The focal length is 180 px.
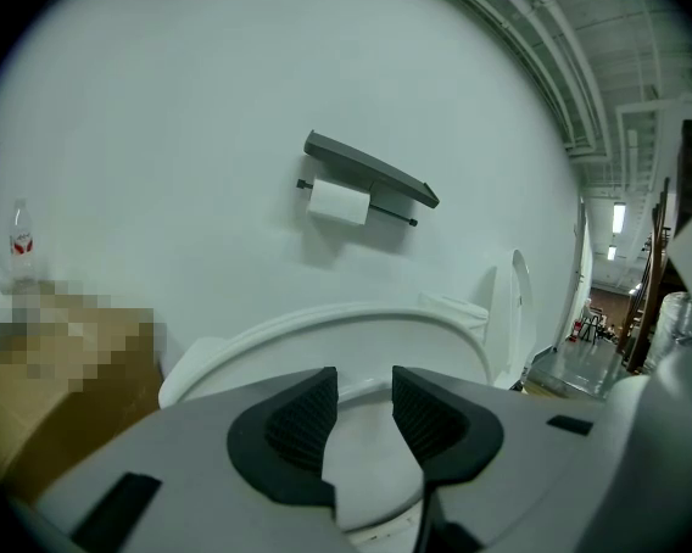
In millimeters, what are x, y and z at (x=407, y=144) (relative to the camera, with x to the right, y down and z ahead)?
(146, -327, 380)

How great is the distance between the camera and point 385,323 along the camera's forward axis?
11.8 cm

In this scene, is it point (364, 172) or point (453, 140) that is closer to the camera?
point (364, 172)

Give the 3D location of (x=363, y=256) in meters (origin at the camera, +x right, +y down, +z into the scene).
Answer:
(0.040, -0.046, 0.413)

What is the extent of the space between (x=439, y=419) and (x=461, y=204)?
0.58m

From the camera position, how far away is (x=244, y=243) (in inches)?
12.98

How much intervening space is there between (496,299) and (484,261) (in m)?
0.17

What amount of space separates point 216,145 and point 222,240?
0.19 metres

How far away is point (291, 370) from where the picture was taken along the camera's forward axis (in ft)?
0.34

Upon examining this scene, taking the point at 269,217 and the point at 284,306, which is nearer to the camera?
the point at 269,217

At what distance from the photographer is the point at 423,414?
7.2 cm

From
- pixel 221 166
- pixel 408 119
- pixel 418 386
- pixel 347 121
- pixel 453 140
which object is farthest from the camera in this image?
pixel 453 140

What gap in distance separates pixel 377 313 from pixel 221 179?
37.1 centimetres

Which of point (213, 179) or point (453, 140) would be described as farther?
point (453, 140)

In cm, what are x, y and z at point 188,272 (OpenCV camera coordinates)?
(-30.9, -0.8, 30.4)

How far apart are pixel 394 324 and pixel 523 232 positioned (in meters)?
0.94

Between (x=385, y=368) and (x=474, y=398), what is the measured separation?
0.07m

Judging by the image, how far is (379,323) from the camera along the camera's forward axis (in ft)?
0.38

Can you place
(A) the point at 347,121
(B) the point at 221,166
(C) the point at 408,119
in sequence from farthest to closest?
(C) the point at 408,119 > (A) the point at 347,121 > (B) the point at 221,166

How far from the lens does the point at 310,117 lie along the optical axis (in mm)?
307

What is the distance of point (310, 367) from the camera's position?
0.11 metres

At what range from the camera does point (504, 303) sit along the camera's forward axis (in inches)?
15.85

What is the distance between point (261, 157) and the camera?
0.993 ft
